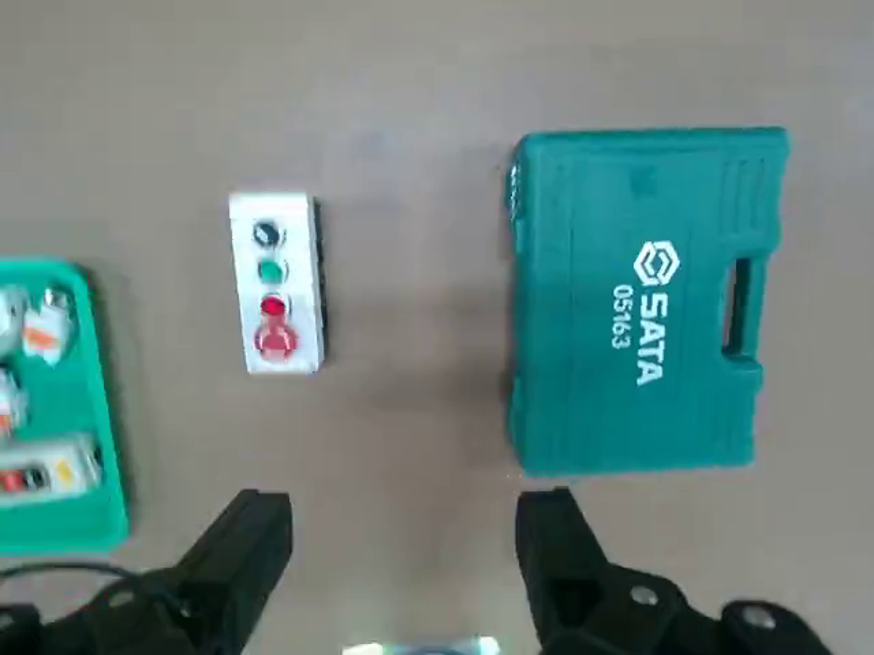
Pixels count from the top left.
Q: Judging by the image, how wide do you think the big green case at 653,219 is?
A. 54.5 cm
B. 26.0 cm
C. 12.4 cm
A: B. 26.0 cm
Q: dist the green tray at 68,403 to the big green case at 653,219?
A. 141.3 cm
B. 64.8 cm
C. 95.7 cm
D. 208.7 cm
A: B. 64.8 cm
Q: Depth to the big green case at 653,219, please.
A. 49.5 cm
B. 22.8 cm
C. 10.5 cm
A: A. 49.5 cm
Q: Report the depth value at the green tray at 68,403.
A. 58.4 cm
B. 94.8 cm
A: A. 58.4 cm
